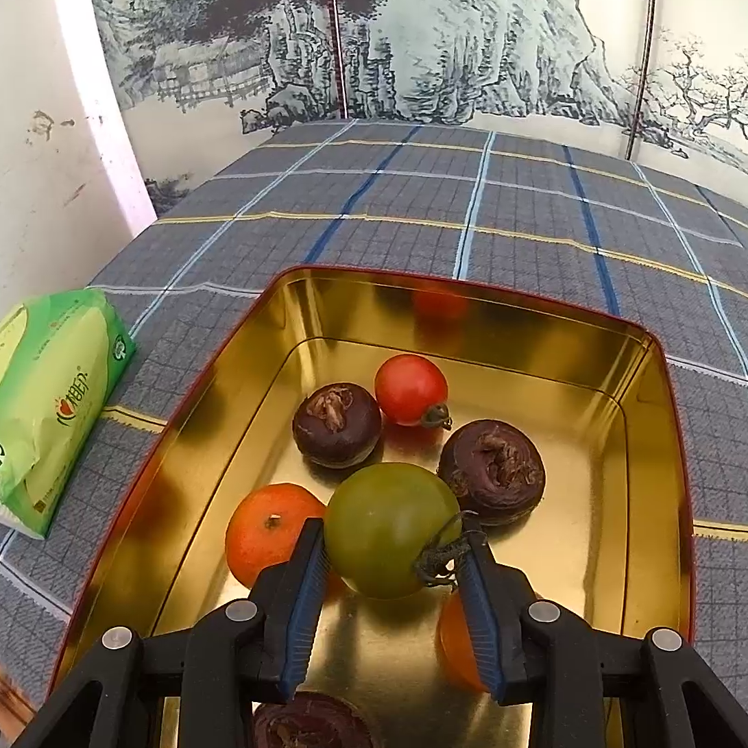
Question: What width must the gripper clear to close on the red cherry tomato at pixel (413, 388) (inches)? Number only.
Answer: 1.2

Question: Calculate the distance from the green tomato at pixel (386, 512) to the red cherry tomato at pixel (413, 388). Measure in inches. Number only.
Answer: 3.1

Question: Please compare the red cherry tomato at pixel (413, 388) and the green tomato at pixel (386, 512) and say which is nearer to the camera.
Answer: green tomato

